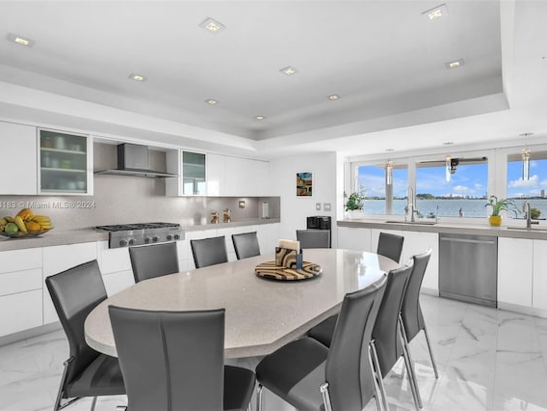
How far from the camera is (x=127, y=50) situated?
247cm

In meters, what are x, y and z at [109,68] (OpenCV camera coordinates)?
(-1.43, -1.20, 2.78)

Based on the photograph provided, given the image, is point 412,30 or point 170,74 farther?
point 170,74

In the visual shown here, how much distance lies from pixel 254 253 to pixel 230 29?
7.06ft

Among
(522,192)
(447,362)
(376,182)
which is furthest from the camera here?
(376,182)

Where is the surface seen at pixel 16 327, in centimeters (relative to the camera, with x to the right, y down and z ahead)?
(-232, 110, 289)

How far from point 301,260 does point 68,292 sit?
1.39 metres

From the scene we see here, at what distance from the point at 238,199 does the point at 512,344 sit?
436 cm

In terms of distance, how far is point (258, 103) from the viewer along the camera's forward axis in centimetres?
376

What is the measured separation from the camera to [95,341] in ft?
4.02

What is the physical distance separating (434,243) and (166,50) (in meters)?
3.77

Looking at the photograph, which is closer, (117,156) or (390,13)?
(390,13)

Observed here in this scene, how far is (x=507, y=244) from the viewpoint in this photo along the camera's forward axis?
3.57m

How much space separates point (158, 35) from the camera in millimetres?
2249

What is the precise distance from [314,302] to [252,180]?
13.4ft

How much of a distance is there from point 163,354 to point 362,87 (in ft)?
9.97

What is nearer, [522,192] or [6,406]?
[6,406]

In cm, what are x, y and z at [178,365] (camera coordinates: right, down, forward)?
(-32, 53, 105)

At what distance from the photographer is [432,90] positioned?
324 cm

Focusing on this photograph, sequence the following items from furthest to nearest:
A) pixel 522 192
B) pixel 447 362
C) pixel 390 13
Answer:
pixel 522 192, pixel 447 362, pixel 390 13

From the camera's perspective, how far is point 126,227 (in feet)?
12.7

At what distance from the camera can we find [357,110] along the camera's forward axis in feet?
12.8

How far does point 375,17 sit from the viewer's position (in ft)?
6.59
